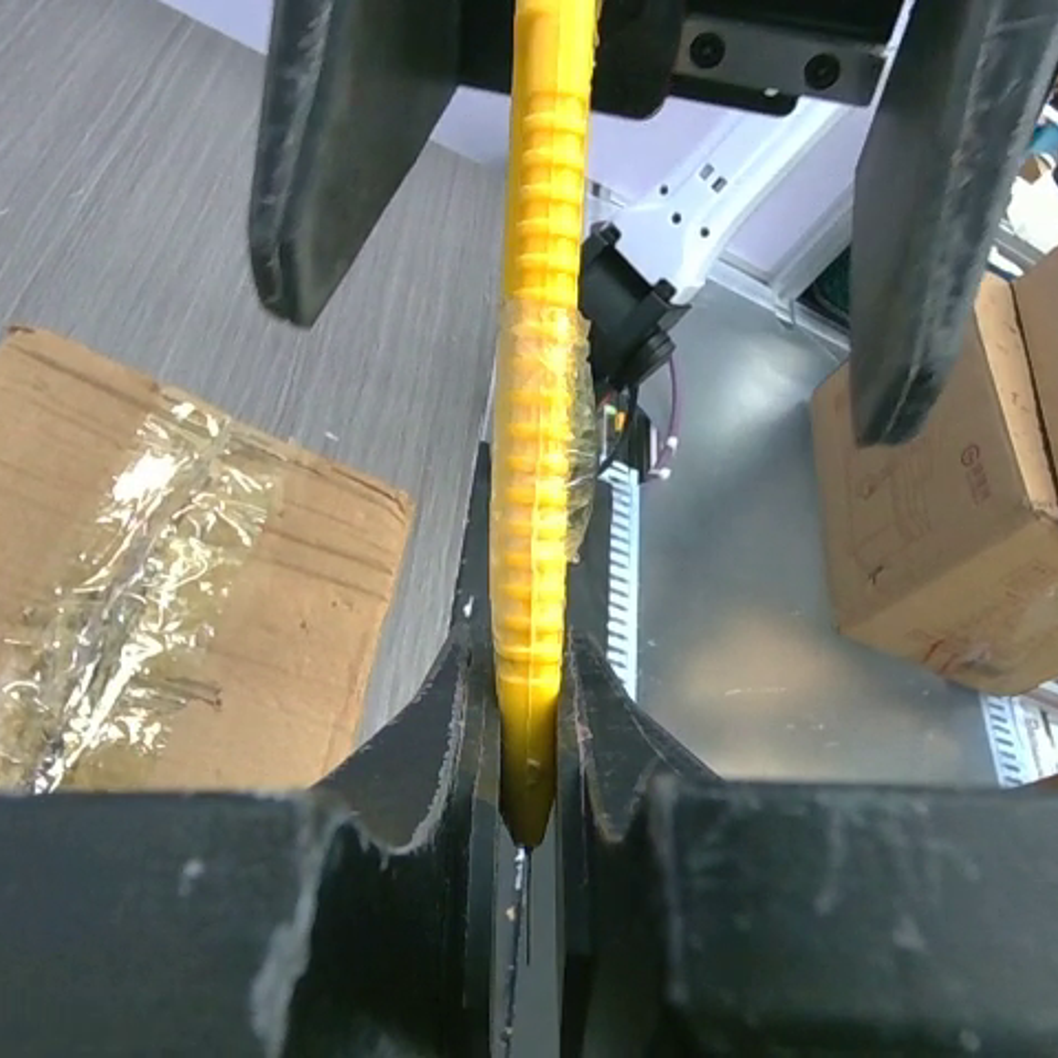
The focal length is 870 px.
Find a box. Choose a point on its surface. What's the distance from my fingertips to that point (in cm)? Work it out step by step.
Where the fingertips would meet: pixel (522, 640), depth ≈ 14.9 cm
Box: pixel (959, 571), depth ≈ 58.6 cm
Ahead = object depth − fingertip depth = 58.6 − 14.9 = 43.7 cm
Right of the fingertips ≈ 28.7 cm
Down from the fingertips ≈ 0.8 cm
Distance = √(ahead² + right² + down²) = √(43.7² + 28.7² + 0.8²) = 52.3 cm
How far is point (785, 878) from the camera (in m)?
0.032
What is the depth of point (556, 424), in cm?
10.5
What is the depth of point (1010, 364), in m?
0.613
